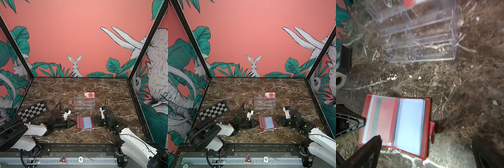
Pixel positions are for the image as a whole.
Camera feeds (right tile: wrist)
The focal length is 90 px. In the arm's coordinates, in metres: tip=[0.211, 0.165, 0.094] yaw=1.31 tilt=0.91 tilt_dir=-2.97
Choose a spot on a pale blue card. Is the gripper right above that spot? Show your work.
Pale blue card: at (408, 125)
Going straight down, the gripper lands at: (448, 132)
Error right in the image: about -0.079 m
Error up in the image: about 0.011 m
Image right, in the arm's axes = (cos(yaw), sin(yaw)) = (cos(1.31), sin(1.31)) = (0.258, 0.966)
Image up, in the arm's axes = (-sin(yaw), cos(yaw)) = (-0.966, 0.258)
Move = error right * image right + error up * image up = -0.079 * (0.258, 0.966) + 0.011 * (-0.966, 0.258) = (-0.031, -0.073) m
Target = tip + move = (0.211, 0.165) + (-0.031, -0.073) = (0.180, 0.092) m
Distance to move = sqrt((-0.031)^2 + (-0.073)^2) = 0.079 m
Lined up (within 0.02 m)? 0.079 >= 0.02, so no
